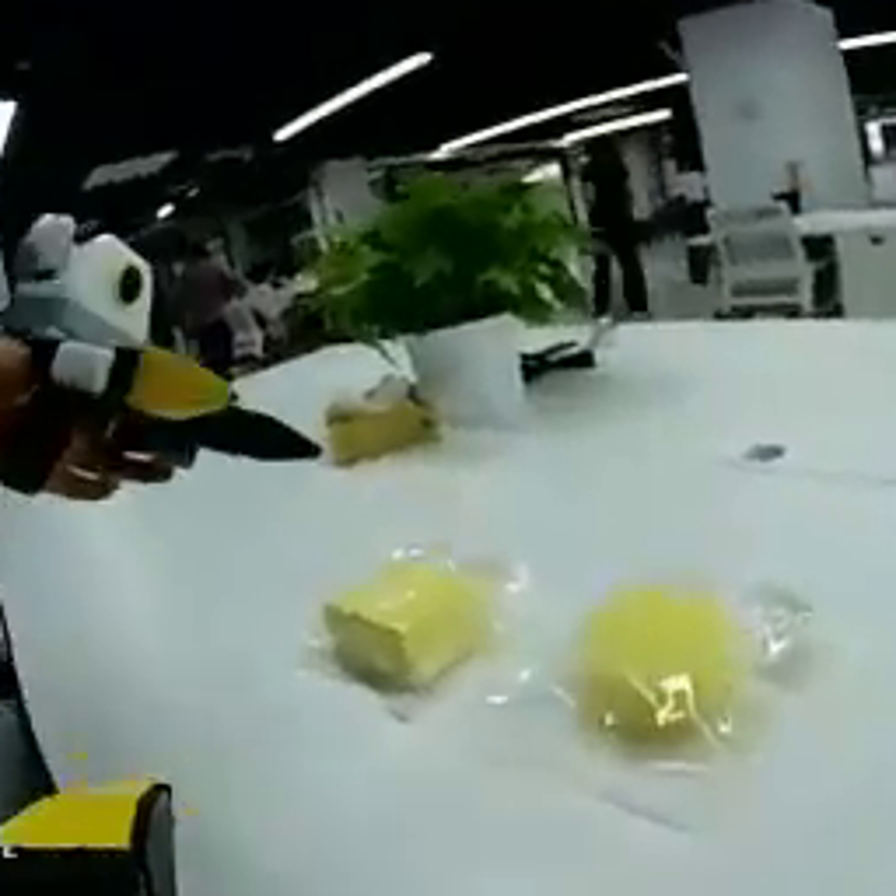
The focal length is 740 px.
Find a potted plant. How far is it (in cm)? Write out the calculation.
Position in the image: (470, 260)
Edge pixels: (408, 351), (530, 193)
Size in the image = sqrt((530 - 408)**2 + (351 - 193)**2) = 200 px
Real size ~ 25.3 cm
Depth = focal length * real size / size in the image = 740 * 25.3 / 200 = 93.6 cm
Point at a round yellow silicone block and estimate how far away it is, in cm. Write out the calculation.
Position in the image: (663, 652)
Edge pixels: (579, 666), (747, 666)
Size in the image = 747 - 579 = 168 px
Real size ~ 8.0 cm
Depth = focal length * real size / size in the image = 740 * 8.0 / 168 = 35.2 cm
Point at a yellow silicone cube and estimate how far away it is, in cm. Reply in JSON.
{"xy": [407, 621], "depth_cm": 40.7}
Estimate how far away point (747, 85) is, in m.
5.030
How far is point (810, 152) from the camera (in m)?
5.021
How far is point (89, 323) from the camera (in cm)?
32.5
